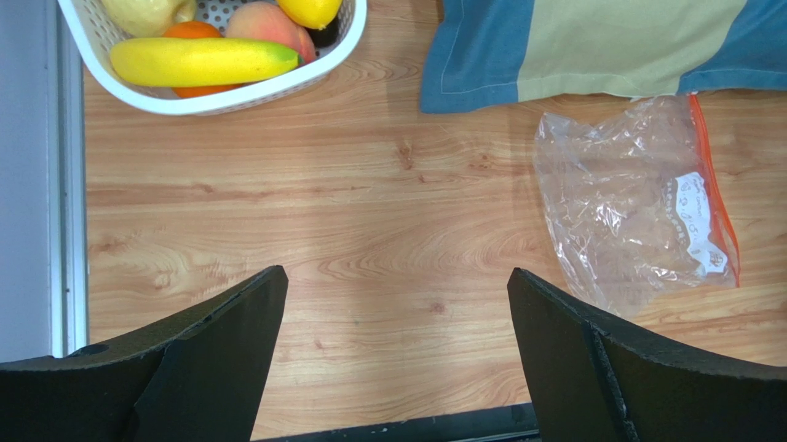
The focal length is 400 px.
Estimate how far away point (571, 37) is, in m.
0.371
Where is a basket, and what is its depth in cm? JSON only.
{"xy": [96, 32], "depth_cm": 33.5}
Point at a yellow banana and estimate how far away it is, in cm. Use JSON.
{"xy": [157, 62], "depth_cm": 30.4}
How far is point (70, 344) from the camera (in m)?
0.376
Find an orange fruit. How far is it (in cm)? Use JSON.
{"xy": [189, 29], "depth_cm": 34.5}
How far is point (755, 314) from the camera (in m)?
0.497
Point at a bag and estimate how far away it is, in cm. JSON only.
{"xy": [637, 220], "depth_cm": 48.0}
